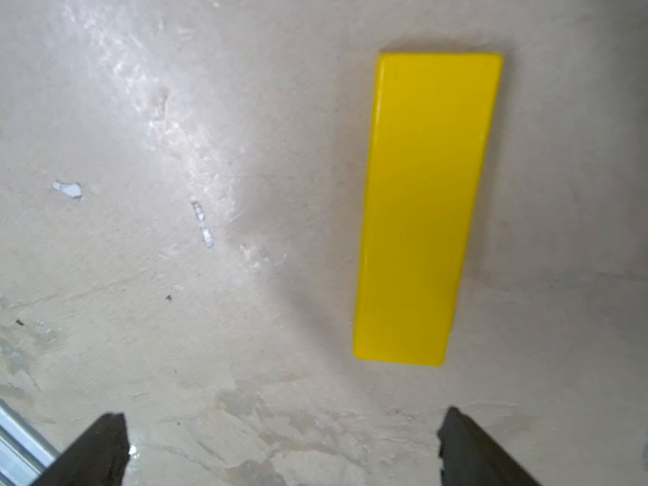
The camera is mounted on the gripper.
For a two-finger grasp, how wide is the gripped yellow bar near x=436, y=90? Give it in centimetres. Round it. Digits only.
3
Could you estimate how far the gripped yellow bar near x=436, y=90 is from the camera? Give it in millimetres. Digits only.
96
